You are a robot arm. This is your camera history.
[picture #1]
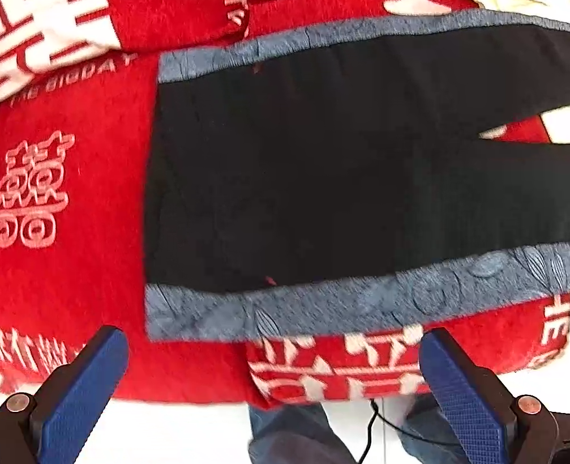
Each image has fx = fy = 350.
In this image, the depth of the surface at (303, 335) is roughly 315 millimeters.
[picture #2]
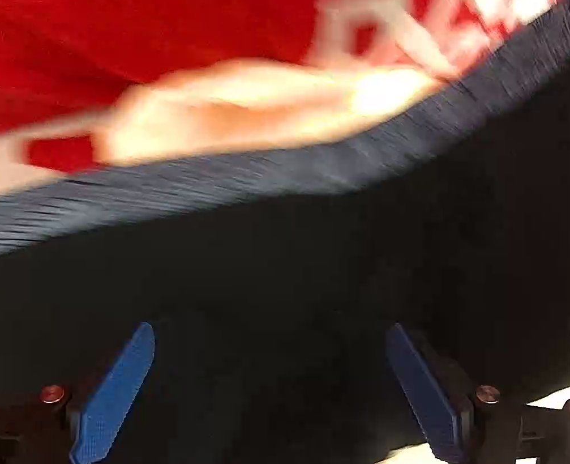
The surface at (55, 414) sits 61 millimeters from the camera.
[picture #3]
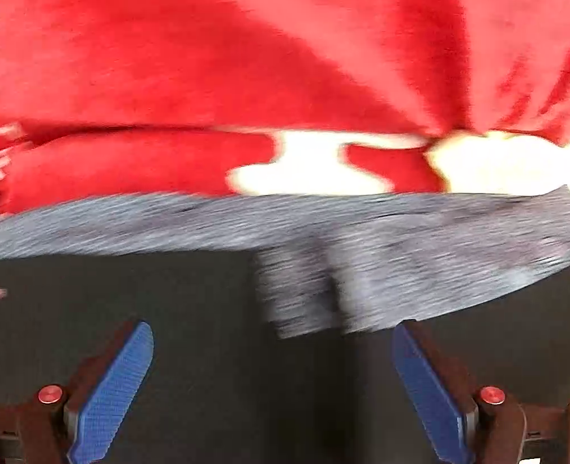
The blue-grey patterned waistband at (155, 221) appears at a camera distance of 197 millimeters.
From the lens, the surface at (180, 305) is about 182 millimeters away.
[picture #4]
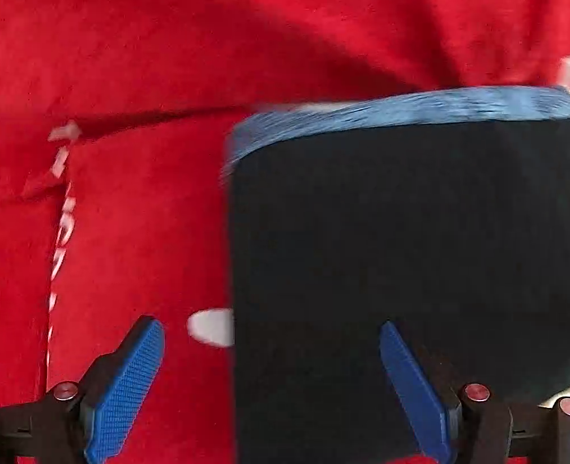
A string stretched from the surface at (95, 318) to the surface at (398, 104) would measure 274 millimeters.
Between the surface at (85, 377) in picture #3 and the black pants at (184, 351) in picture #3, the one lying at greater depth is the black pants at (184, 351) in picture #3.
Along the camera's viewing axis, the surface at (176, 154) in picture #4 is 275 millimeters out.
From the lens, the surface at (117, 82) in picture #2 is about 160 millimeters away.
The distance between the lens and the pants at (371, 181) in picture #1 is 320 millimeters.
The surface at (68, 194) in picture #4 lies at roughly 289 millimeters from the camera.
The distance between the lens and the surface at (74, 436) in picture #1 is 70 millimeters.
